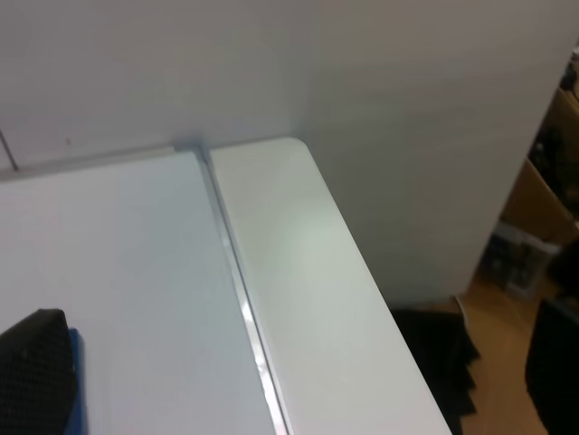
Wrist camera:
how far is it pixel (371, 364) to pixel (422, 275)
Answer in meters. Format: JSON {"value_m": 0.726}
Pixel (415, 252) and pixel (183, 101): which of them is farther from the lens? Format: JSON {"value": "pixel (415, 252)"}
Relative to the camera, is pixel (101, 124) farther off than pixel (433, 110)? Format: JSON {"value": false}
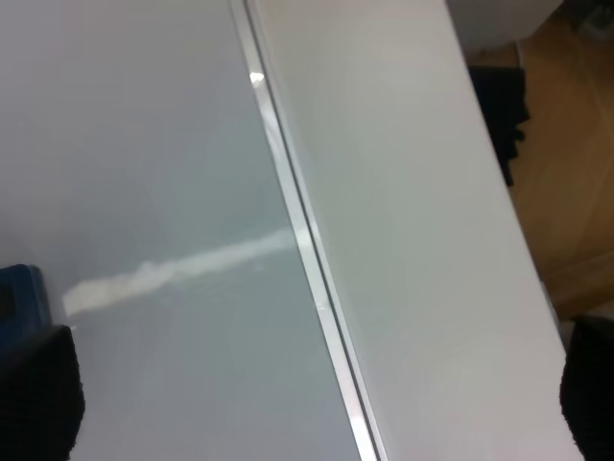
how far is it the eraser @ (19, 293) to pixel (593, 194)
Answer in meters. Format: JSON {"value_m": 1.182}
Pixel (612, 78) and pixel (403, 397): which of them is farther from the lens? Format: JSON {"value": "pixel (612, 78)"}
